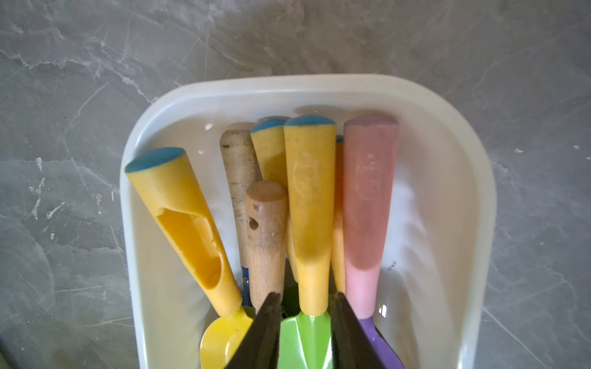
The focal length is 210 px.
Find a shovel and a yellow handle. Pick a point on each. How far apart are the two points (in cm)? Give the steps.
Shovel: at (310, 131), depth ≈ 8.9 cm
Yellow handle: at (161, 174), depth ≈ 9.5 cm
Gap across the image ≈ 7.0 cm
Depth gap = 9.5 - 8.9 = 0.6 cm
Total distance = sqrt(gap across the image^2 + depth gap^2) = sqrt(7.0^2 + 0.6^2) = 7.0 cm
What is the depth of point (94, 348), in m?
0.22
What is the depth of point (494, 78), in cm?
12.5
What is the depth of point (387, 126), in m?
0.09
